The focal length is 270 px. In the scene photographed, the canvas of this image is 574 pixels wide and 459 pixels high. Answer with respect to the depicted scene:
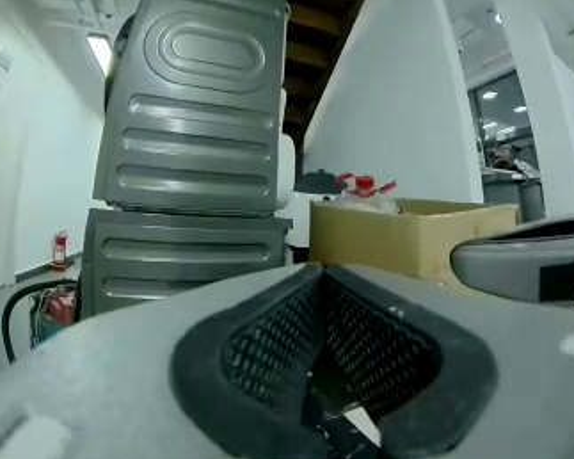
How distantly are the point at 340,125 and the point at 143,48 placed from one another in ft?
5.187

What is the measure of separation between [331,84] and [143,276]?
6.491 ft

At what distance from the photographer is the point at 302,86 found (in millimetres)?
1830

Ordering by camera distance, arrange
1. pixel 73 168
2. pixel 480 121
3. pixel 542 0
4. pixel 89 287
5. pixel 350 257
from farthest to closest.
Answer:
pixel 480 121 > pixel 73 168 > pixel 542 0 > pixel 350 257 > pixel 89 287

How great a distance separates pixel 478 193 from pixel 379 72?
3.146 feet

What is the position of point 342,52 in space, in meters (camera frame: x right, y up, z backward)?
(0.380, 1.226, -1.575)

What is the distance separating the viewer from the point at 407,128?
1.231 metres

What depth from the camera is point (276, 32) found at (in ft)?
2.246

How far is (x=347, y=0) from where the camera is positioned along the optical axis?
1.246 meters

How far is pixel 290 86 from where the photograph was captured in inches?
70.65

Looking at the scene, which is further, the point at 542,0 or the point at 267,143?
the point at 542,0

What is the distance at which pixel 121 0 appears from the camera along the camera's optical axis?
1.475 meters

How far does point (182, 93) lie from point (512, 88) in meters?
7.463

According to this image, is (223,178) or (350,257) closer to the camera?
(223,178)

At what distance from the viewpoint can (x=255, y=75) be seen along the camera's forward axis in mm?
679

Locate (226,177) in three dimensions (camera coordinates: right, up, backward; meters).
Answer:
(-0.158, 0.130, -0.686)

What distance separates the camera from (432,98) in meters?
1.046

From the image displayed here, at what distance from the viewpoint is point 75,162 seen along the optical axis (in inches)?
108.30

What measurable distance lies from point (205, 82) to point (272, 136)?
0.239 meters

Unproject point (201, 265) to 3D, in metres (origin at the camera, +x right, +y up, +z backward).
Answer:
(-0.209, -0.095, -0.685)

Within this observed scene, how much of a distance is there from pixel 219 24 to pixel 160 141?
1.281ft

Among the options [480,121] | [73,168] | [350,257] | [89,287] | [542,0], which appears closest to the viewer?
[89,287]

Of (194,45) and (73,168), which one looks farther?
(73,168)
